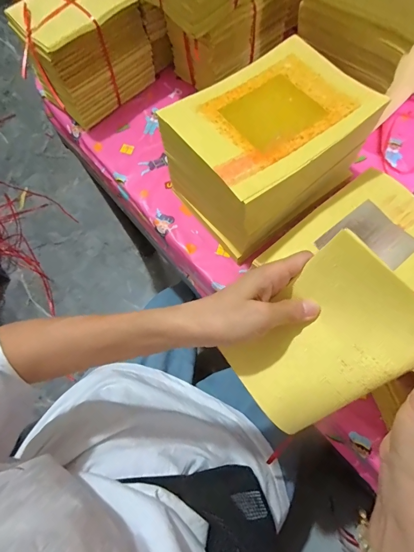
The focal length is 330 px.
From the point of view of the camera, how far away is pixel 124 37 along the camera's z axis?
50.7cm

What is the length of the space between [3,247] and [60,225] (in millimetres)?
237

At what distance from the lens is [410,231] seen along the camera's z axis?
1.391 feet

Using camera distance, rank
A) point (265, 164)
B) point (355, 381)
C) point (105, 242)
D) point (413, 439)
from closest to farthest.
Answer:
point (413, 439)
point (355, 381)
point (265, 164)
point (105, 242)

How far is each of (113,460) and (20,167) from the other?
57.40 inches

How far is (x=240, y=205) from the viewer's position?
0.349 m

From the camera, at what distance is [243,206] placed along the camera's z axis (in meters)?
0.351

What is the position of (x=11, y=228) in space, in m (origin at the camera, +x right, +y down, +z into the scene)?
(-0.807, -0.196, 1.361)

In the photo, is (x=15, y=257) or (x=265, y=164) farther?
(x=15, y=257)

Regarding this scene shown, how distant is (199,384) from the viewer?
0.607 m

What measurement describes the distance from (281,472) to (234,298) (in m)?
0.398

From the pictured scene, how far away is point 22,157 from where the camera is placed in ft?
4.911

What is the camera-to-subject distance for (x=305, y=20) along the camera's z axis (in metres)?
0.452

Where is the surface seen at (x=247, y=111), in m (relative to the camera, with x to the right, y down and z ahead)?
(0.050, -0.201, 0.402)

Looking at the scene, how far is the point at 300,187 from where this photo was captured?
414 mm

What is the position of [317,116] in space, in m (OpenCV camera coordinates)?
(0.133, -0.192, 0.395)

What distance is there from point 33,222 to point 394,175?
52.38 inches

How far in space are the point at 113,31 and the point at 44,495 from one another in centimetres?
58.3

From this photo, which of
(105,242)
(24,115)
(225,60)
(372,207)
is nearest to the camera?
(372,207)

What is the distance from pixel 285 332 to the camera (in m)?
0.293

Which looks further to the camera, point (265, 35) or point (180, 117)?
point (265, 35)

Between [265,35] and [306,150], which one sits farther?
[265,35]

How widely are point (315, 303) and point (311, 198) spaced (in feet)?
0.790
